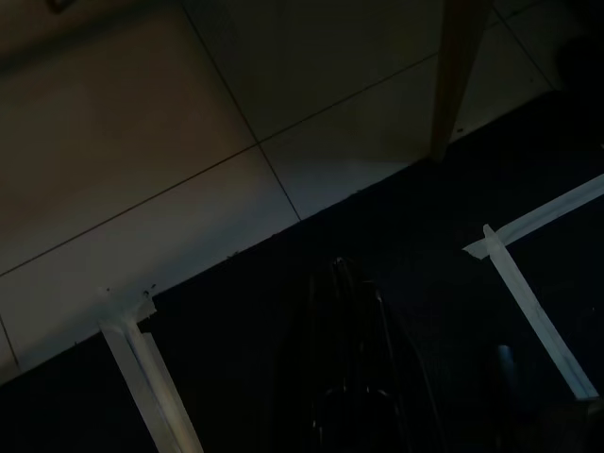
Let me know the depth of point 123,412.
around 0.633 m
How do point 434,114 and point 264,144 compare, which is closer to the camera?
point 434,114
So how far away from us is point 136,218 in this picture?
around 0.702 m
dist point 247,357 to point 264,144?
around 0.385 m
